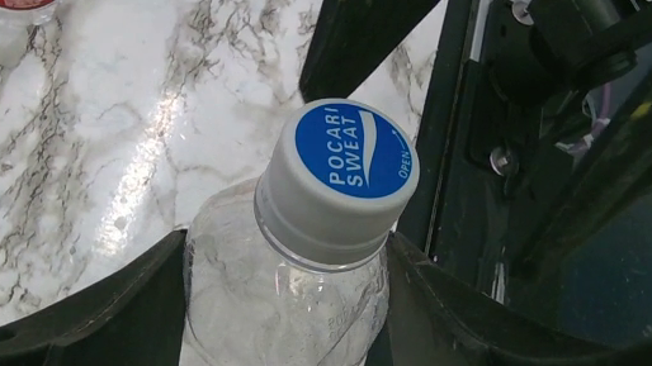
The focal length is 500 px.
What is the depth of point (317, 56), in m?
0.111
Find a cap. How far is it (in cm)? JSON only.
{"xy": [338, 181], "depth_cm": 9.3}
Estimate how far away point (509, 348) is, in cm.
6.5
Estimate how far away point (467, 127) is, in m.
0.453
